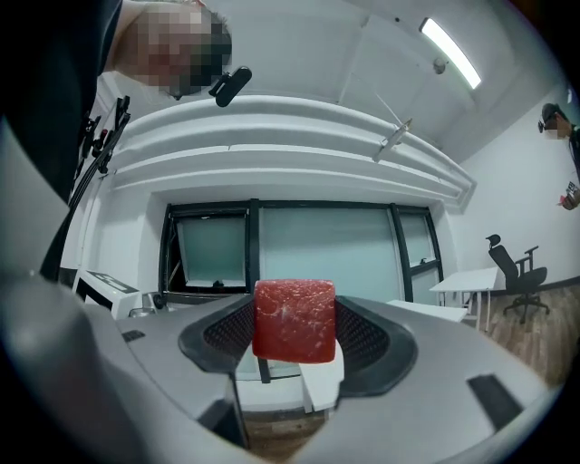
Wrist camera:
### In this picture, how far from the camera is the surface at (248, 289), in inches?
Approximately 41.4 in

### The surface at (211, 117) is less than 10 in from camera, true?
No

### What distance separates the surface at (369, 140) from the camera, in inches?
Approximately 35.6 in

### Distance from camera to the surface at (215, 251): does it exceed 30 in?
Yes

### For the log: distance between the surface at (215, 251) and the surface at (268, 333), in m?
Approximately 1.431 m

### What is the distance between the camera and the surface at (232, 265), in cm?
Approximately 128.7 cm

